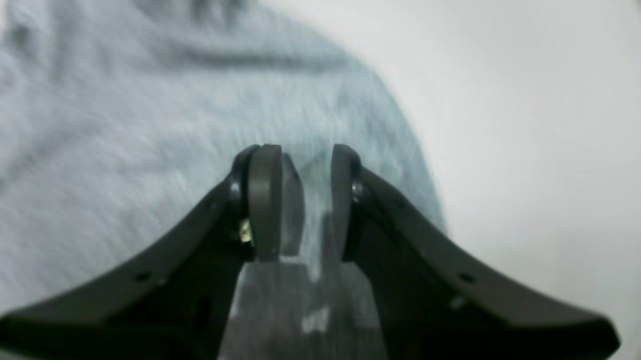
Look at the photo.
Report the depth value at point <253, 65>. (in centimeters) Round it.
14 cm.

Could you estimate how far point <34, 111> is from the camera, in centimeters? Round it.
14 cm.

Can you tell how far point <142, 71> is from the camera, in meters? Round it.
0.15 m.

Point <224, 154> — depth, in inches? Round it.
5 in.

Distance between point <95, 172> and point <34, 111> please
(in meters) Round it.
0.05 m.

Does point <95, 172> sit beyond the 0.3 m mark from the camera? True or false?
False.

